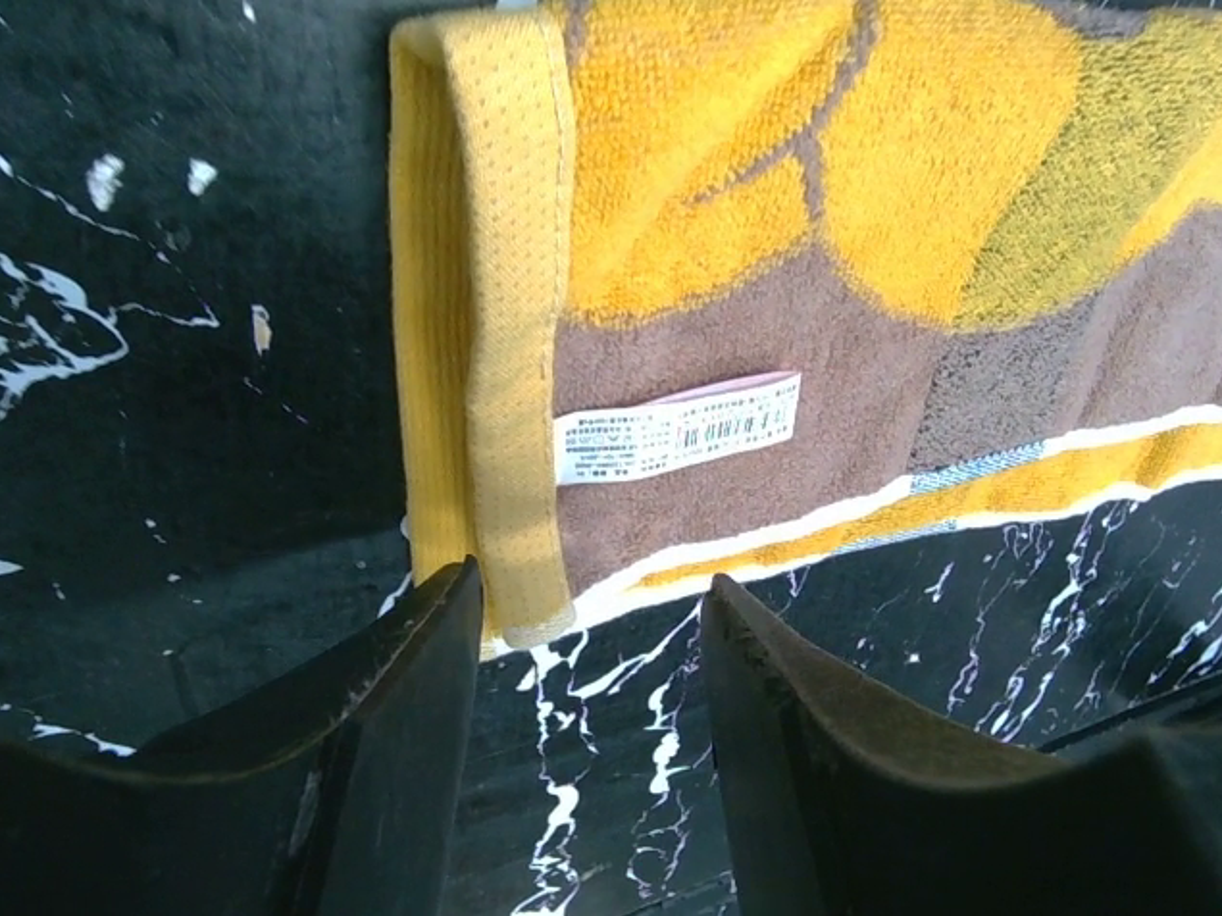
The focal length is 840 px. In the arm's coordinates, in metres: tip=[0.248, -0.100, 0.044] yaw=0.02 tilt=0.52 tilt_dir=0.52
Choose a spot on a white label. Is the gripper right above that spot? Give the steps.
White label: at (626, 443)
Going straight down, the gripper lands at: (549, 523)
Gap right in the picture ≈ 0.016 m
Gap up in the picture ≈ 0.014 m
Picture right, in the arm's axes = (cos(yaw), sin(yaw)) = (cos(0.02), sin(0.02)) = (1.000, 0.020)
Picture up, in the arm's axes = (-sin(yaw), cos(yaw)) = (-0.020, 1.000)
Move = gap right × picture right + gap up × picture up = 0.016 × (1.000, 0.020) + 0.014 × (-0.020, 1.000) = (0.016, 0.014) m
Goal = tip + move = (0.248, -0.100) + (0.016, 0.014) = (0.264, -0.086) m
Distance to move = √(0.016² + 0.014²) = 0.021 m
Lined up (within 0.02 m)? 0.021 ≥ 0.02, so no
